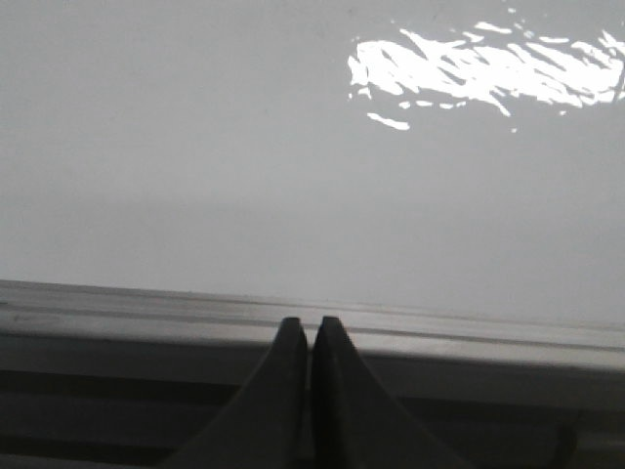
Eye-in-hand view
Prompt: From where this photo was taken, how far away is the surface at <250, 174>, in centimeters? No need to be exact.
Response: 20 centimeters

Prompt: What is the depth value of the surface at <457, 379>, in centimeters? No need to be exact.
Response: 19 centimeters

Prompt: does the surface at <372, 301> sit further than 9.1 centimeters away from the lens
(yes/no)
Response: Yes

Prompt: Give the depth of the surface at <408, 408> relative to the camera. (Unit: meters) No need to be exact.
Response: 0.20 meters

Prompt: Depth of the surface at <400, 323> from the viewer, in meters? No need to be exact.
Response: 0.19 meters

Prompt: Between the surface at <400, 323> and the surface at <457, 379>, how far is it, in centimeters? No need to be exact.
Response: 3 centimeters

